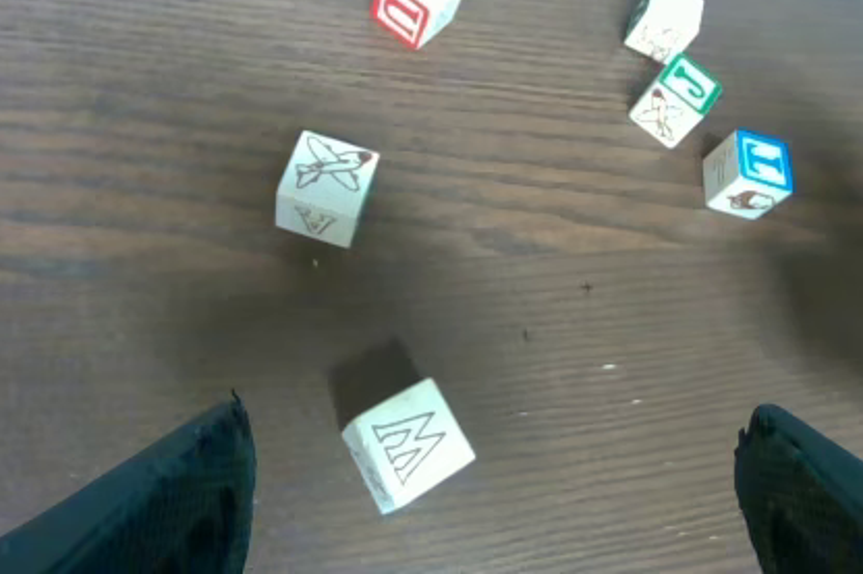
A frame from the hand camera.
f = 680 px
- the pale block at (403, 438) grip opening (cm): 3.3
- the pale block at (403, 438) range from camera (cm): 21.2
